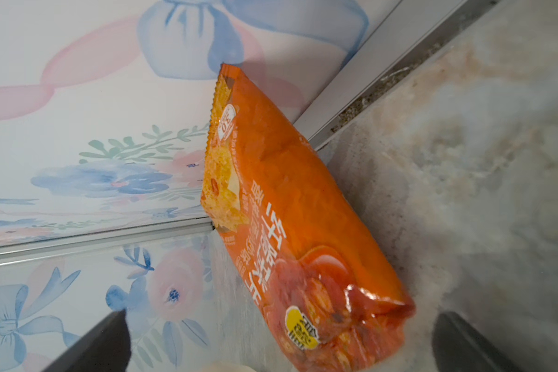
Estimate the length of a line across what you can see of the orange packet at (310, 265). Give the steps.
Physical size ≈ 13.8 cm
Edge pixels: (213, 104), (371, 365)
Apparent size = sqrt((371 - 213)^2 + (365 - 104)^2) = 305 px
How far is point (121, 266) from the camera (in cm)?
69.9
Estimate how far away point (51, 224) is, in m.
0.53
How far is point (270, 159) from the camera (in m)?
0.14
